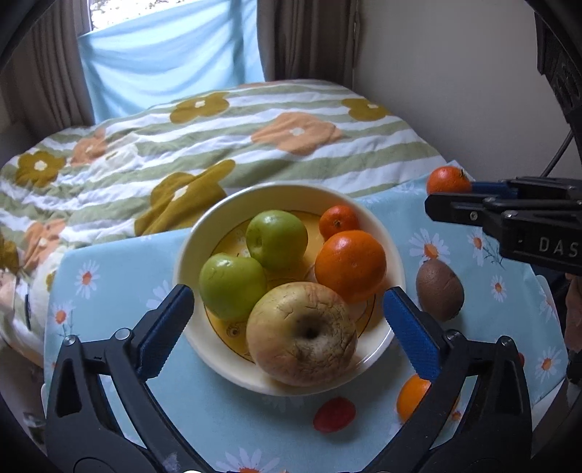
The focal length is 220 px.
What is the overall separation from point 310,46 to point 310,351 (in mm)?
1418

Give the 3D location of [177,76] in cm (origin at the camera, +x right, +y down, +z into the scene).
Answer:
(-66.9, -87.1, 100.3)

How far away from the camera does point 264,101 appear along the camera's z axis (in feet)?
2.721

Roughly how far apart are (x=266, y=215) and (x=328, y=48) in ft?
4.457

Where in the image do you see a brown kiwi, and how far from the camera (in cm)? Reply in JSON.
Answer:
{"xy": [440, 291], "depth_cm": 16.6}

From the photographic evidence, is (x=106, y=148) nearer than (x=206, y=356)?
No

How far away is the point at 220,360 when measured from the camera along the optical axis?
13.6 centimetres

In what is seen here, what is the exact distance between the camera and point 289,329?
0.116 meters

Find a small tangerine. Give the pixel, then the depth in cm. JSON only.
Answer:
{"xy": [338, 220], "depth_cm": 20.5}

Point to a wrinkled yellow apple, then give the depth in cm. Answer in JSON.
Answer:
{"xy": [302, 333], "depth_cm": 11.6}

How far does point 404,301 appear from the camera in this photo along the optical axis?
90 millimetres

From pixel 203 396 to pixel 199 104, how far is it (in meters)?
0.985

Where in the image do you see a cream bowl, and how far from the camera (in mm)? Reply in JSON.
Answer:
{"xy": [391, 247], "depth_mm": 192}

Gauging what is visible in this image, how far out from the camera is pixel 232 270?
15.4 cm

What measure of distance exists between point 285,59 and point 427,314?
141.0 centimetres

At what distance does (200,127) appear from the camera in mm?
720

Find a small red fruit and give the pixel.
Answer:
[334, 415]

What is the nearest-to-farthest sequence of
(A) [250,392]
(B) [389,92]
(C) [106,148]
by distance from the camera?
(A) [250,392]
(C) [106,148]
(B) [389,92]

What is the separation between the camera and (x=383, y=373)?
0.497ft

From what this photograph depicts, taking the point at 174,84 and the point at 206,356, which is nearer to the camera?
the point at 206,356

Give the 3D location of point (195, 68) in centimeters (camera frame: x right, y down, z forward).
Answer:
(-56.4, -91.5, 101.9)

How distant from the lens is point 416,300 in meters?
0.192
